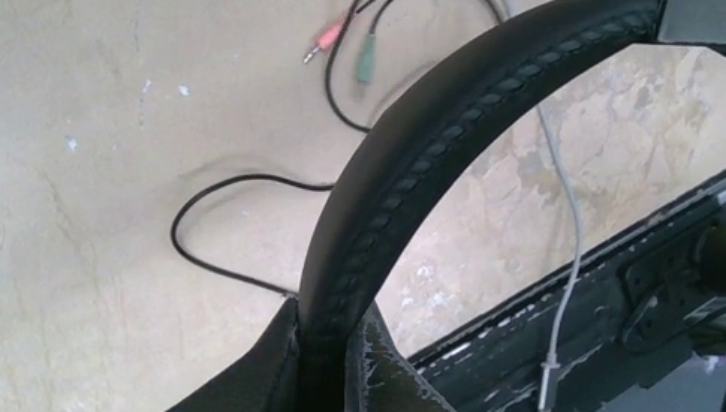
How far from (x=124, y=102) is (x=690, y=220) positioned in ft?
1.53

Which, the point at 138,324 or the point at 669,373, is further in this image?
the point at 669,373

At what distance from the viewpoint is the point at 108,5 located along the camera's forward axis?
0.37m

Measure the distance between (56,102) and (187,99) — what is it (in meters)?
0.07

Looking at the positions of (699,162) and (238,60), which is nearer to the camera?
(238,60)

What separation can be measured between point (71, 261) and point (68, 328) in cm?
4.0

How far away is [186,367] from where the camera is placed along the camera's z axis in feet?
1.34

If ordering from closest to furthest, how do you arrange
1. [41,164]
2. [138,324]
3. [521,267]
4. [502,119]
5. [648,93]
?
1. [502,119]
2. [41,164]
3. [138,324]
4. [521,267]
5. [648,93]

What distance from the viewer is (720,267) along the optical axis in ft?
1.75

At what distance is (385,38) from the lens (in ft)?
1.45

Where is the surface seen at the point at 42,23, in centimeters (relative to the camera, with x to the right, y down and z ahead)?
(-18.0, -10.3, 36.1)

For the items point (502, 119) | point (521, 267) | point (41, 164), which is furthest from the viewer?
point (521, 267)

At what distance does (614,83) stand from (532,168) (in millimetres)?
106

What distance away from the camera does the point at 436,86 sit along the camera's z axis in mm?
108

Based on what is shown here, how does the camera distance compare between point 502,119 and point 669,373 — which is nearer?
point 502,119

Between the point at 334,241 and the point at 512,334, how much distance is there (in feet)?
1.36

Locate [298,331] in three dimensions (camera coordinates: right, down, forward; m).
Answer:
(-0.011, 0.022, 0.113)

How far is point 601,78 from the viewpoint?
51.7 centimetres

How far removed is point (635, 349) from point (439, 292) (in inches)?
7.73

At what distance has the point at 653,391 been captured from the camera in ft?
1.83

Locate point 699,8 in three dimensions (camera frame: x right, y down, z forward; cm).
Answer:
(5.6, -3.3, 10.5)

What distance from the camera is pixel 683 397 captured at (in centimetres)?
57.4

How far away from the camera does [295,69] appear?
42.0 cm
